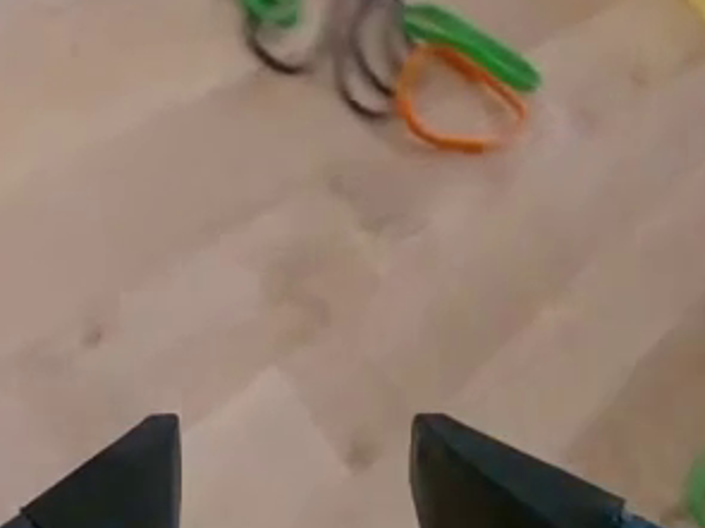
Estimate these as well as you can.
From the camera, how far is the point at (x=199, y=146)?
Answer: 27.2 centimeters
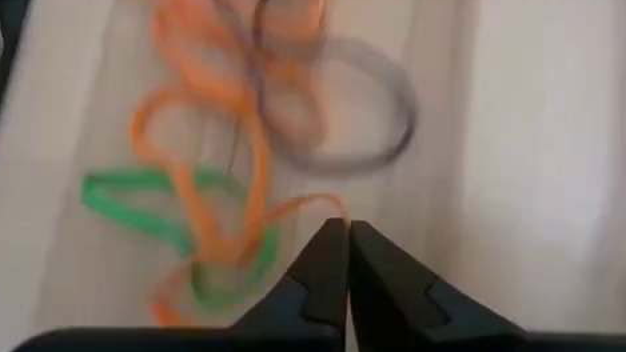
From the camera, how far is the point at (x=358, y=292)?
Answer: 8.9 centimeters
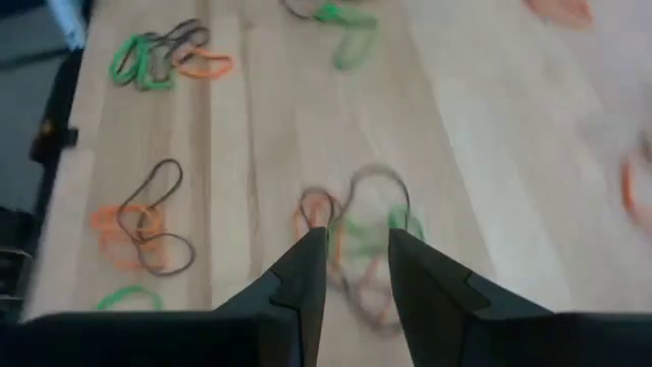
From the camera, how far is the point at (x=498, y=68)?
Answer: 32.9 centimeters
